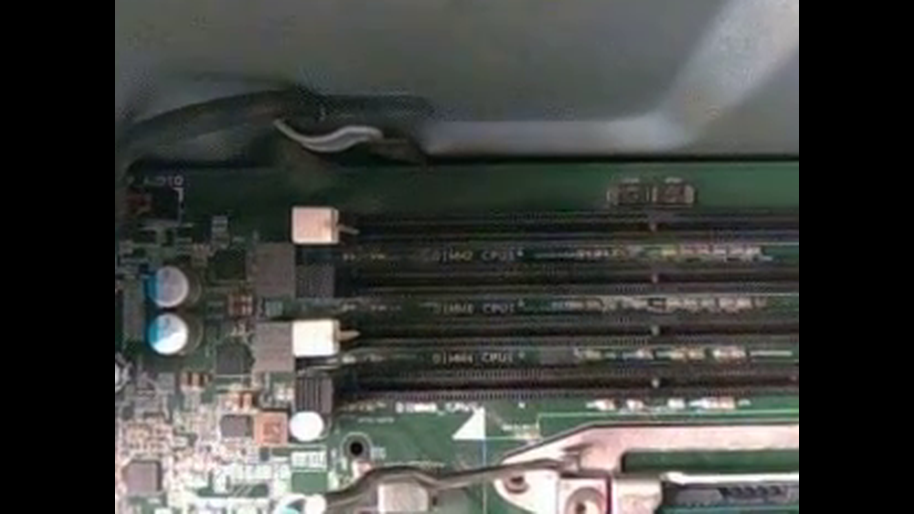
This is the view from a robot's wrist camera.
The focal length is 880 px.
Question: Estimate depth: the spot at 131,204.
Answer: Around 18.3 centimeters.

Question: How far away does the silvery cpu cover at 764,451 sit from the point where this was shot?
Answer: Looks like 16.7 centimeters.

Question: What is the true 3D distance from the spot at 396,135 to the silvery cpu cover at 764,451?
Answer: Around 9.5 centimeters, point to point.

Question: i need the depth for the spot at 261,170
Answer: The camera is 18.1 centimeters from the spot at 261,170.

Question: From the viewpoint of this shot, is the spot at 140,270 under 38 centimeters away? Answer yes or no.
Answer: yes

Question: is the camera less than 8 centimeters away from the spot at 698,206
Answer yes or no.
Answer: no

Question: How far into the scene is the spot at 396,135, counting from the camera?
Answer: 17.1 centimeters or so.

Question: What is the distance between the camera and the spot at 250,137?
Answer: It's 16.5 centimeters away.

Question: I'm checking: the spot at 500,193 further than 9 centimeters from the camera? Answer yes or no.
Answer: yes

